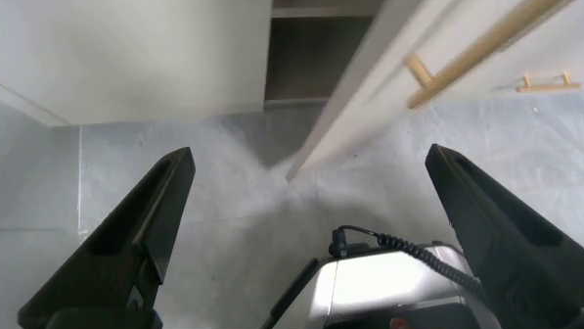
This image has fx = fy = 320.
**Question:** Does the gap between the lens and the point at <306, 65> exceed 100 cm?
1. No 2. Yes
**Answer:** 1. No

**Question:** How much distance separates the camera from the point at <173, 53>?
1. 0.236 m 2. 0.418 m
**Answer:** 2. 0.418 m

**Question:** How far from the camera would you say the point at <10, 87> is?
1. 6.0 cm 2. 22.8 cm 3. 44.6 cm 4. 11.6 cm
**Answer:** 3. 44.6 cm

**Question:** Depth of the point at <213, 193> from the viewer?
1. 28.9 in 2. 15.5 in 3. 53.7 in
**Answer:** 1. 28.9 in

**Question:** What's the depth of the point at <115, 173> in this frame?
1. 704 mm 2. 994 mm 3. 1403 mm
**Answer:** 1. 704 mm

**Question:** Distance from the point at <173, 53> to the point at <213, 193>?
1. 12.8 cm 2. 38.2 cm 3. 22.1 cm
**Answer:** 2. 38.2 cm

